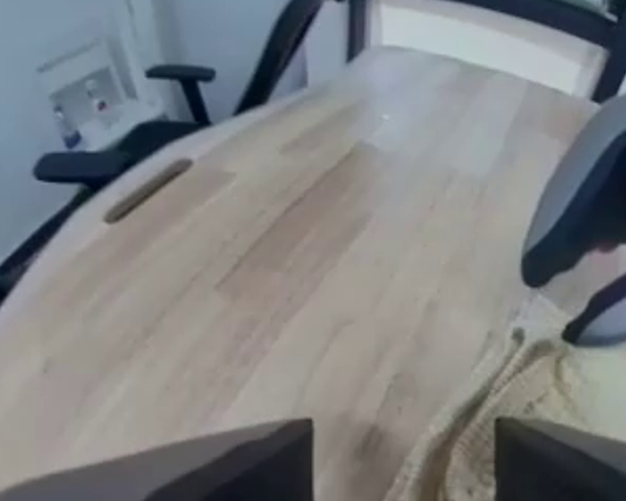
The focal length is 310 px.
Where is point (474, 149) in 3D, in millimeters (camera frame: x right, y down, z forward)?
(194, -130, 349)

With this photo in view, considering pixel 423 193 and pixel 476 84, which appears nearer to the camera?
pixel 423 193

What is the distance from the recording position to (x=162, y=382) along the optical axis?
195 mm

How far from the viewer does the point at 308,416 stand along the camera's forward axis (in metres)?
0.168

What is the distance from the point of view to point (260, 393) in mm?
182

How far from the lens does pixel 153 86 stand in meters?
1.294

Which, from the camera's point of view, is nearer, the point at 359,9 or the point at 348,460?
the point at 348,460

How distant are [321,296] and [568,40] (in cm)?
111.5

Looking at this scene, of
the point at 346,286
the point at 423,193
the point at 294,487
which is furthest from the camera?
the point at 423,193

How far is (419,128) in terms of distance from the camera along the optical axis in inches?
15.37

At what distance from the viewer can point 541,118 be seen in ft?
1.368

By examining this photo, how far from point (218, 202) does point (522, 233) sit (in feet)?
0.960

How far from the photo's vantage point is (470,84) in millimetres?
514

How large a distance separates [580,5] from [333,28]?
2.645 feet

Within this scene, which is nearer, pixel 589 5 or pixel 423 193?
pixel 423 193

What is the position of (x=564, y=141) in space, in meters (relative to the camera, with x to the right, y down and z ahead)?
(0.366, -0.176, 0.364)

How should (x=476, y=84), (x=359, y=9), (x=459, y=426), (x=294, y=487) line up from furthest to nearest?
1. (x=359, y=9)
2. (x=476, y=84)
3. (x=459, y=426)
4. (x=294, y=487)

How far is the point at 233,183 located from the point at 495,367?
0.296 m

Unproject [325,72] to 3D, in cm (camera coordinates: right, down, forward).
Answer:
(2.0, -64.7, 108.7)

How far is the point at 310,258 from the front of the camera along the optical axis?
25.0 cm

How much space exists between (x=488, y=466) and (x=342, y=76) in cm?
60.5

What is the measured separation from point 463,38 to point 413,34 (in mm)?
194

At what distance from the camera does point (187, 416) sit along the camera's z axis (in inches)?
7.02
